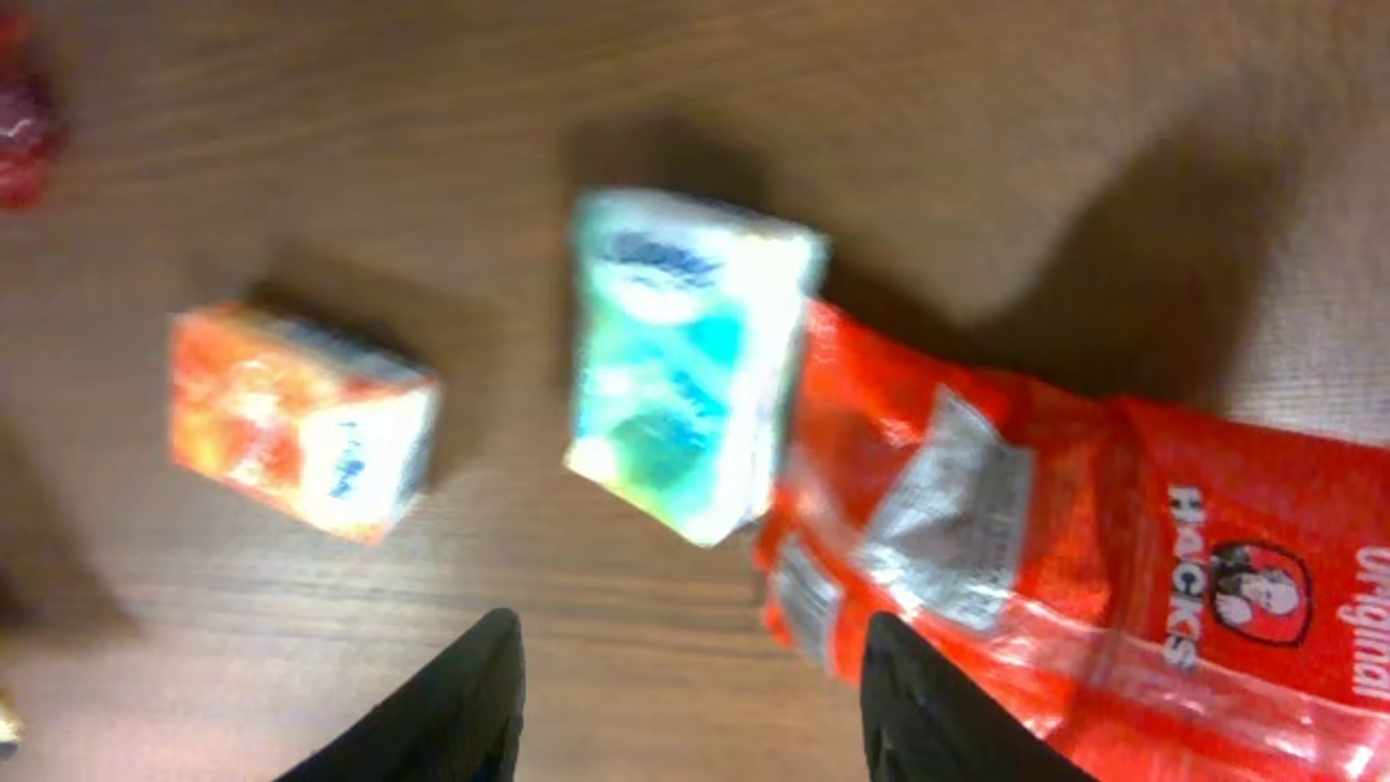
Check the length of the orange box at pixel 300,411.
3.2 inches
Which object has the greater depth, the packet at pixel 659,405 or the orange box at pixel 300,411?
the orange box
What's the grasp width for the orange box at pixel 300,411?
2.2 inches
